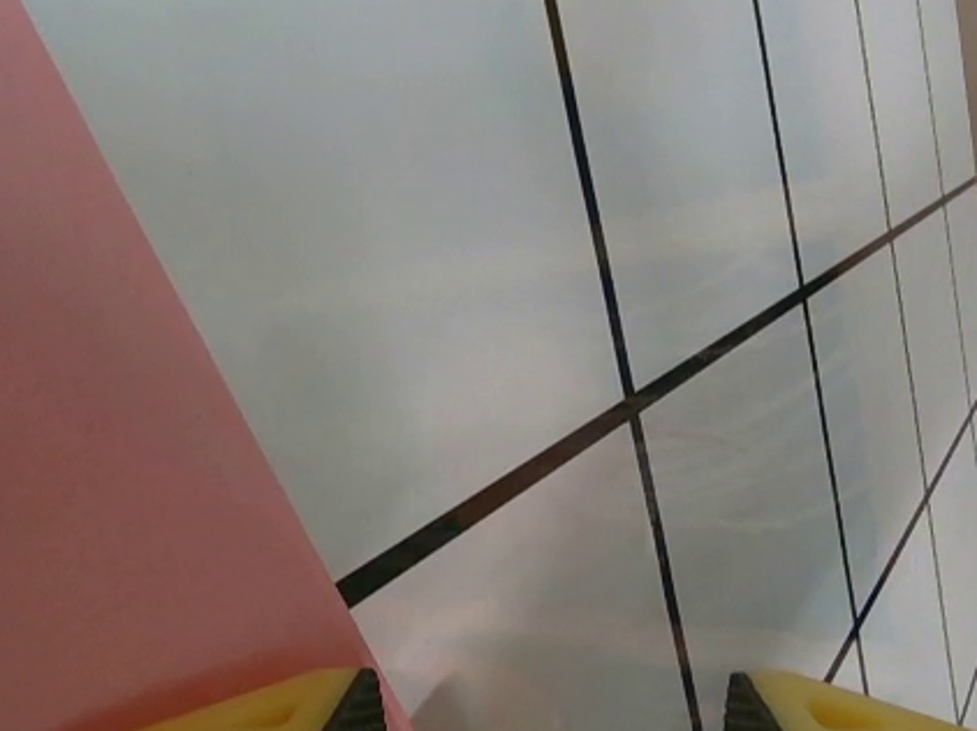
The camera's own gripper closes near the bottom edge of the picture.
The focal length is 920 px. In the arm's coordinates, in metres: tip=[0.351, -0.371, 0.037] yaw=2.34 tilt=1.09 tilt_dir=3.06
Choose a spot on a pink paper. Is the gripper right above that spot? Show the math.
Pink paper: pixel (59, 551)
Going straight down, the gripper lands at: (356, 683)
Error right in the image: about -0.037 m
Error up in the image: about 0.016 m
Image right, in the arm's axes = (cos(yaw), sin(yaw)) = (cos(2.34), sin(2.34)) = (-0.696, 0.718)
Image up, in the arm's axes = (-sin(yaw), cos(yaw)) = (-0.718, -0.696)
Move = error right * image right + error up * image up = -0.037 * (-0.696, 0.718) + 0.016 * (-0.718, -0.696) = (0.014, -0.038) m
Goal = tip + move = (0.351, -0.371) + (0.014, -0.038) = (0.365, -0.409) m
Distance to move = sqrt(0.014^2 + (-0.038)^2) = 0.040 m
Lined up (within 0.02 m)? 0.040 >= 0.02, so no
